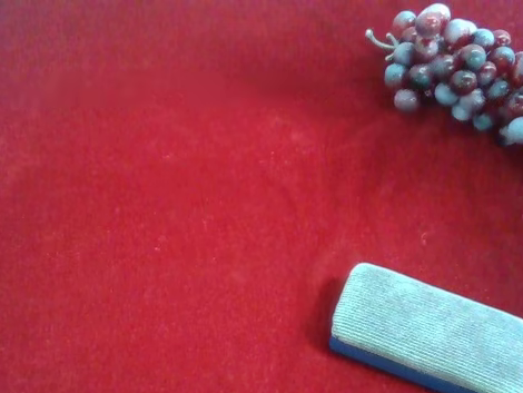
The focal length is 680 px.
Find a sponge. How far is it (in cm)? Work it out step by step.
Pixel: (435, 333)
Opposite edges: (420, 384), (454, 294)
Apparent size = sqrt((454 - 420)**2 + (384 - 294)**2) = 96 px
Physical size ~ 5.7 cm
Distance from the camera = focal length * physical size / apparent size = 680 * 5.7 / 96 = 40.4 cm
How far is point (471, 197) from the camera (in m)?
0.481
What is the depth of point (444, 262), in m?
0.450
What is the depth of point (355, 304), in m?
0.396
